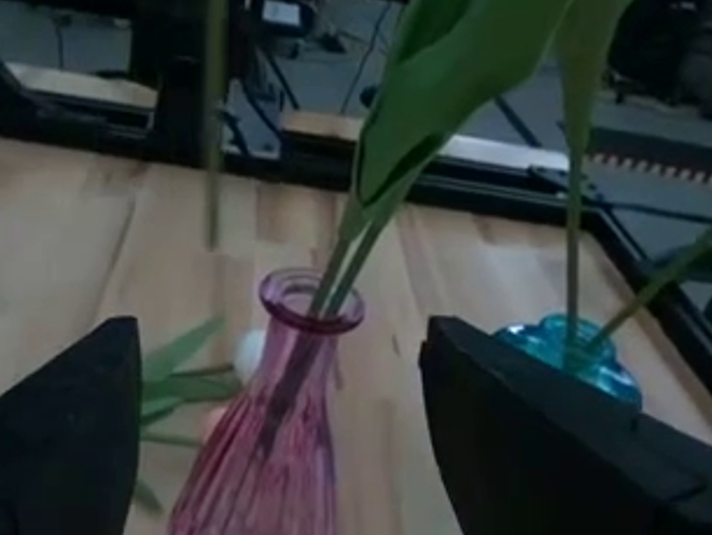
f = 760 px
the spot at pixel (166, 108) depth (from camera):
60.7 centimeters
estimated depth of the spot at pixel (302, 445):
27.5 centimeters
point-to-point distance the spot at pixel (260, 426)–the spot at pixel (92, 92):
52.7 centimeters
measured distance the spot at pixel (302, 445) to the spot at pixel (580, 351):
14.4 centimeters
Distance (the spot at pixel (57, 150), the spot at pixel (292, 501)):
41.8 centimeters
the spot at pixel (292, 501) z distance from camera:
28.4 centimeters
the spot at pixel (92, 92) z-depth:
69.3 centimeters
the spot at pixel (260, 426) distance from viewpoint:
26.9 centimeters
